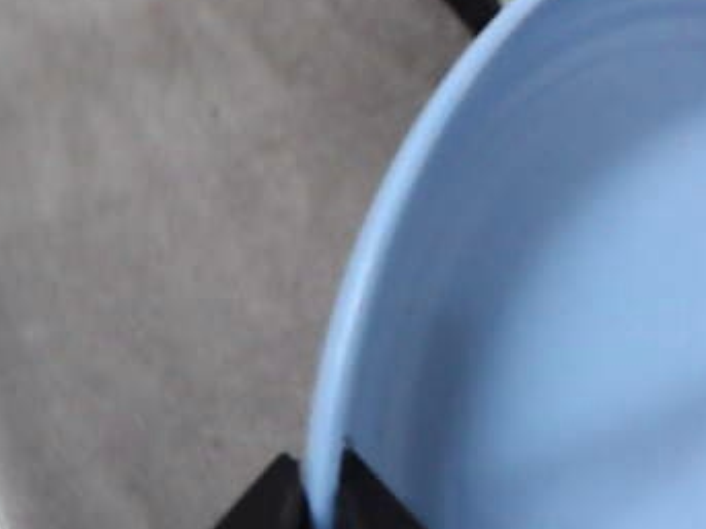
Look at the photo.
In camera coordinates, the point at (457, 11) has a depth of 17.3 inches.
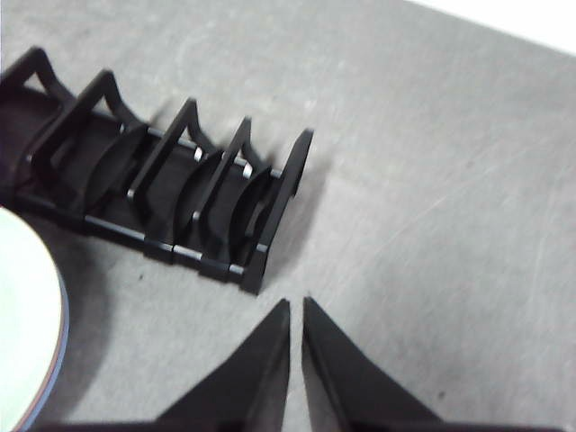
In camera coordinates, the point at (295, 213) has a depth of 14.8 inches.
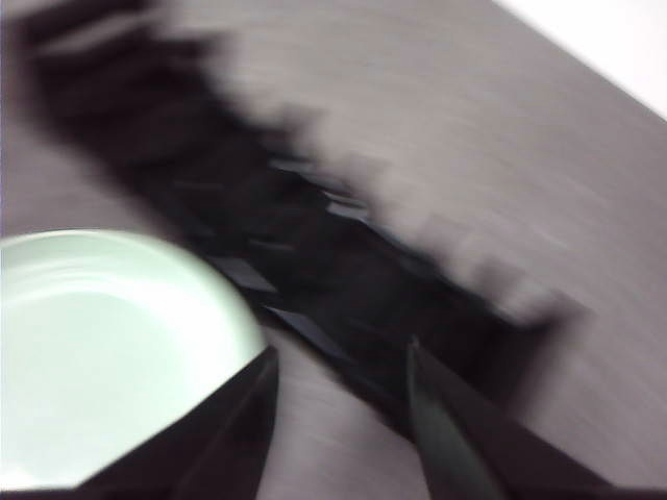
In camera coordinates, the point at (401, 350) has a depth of 12.4 inches.
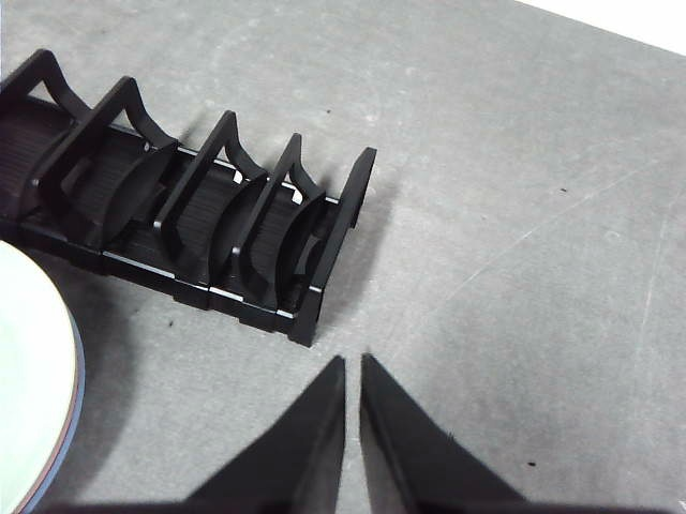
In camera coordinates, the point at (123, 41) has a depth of 17.9 inches.
